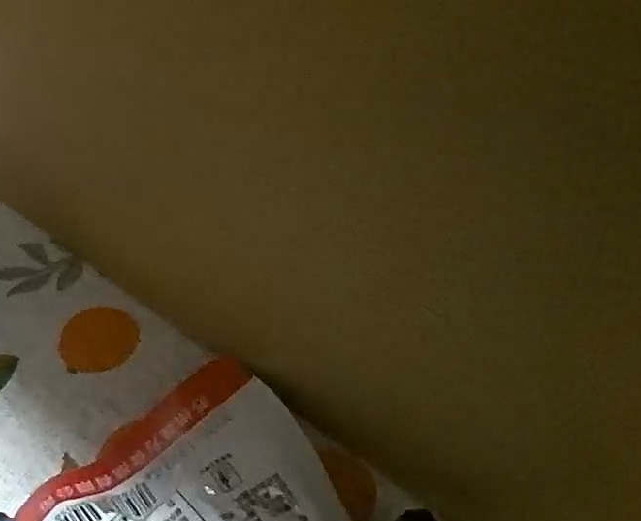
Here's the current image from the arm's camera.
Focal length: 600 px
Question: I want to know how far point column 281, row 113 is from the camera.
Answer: 7.2 centimetres

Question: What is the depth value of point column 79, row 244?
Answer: 14.9 centimetres

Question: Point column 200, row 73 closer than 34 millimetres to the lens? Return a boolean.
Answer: False

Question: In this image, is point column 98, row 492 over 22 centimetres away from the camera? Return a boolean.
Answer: False

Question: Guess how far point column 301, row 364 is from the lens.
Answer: 11.5 centimetres

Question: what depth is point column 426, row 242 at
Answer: 7.2 centimetres

